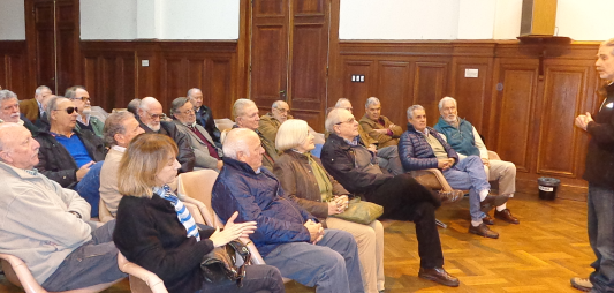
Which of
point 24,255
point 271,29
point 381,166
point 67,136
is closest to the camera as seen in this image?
point 24,255

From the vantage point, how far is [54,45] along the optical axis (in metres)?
9.47

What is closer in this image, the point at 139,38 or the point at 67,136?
the point at 67,136

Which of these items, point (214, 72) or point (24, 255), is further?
point (214, 72)

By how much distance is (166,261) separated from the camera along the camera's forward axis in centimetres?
204

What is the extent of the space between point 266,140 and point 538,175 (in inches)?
140

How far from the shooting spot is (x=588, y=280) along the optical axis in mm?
3705

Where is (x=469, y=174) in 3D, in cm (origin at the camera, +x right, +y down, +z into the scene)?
(143, 25, 479)

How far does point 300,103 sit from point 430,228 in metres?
4.52

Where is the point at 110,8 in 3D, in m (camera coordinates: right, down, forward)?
(-3.20, -2.24, 8.82)

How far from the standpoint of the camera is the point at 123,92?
29.3 feet

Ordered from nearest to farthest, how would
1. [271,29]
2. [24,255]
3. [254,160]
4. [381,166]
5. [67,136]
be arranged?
[24,255] < [254,160] < [67,136] < [381,166] < [271,29]

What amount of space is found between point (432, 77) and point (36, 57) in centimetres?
700

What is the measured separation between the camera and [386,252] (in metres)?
4.28

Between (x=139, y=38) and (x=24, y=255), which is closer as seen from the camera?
(x=24, y=255)

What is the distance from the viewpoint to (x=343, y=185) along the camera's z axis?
3.72 metres

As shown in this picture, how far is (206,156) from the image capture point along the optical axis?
15.6ft

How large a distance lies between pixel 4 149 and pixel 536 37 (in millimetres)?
5486

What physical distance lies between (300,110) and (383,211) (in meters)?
4.62

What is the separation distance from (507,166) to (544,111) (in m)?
1.70

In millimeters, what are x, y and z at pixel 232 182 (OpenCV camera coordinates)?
(-370, 179, 2692)

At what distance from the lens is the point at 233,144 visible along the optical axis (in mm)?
2767

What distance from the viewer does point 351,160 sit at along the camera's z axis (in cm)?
378
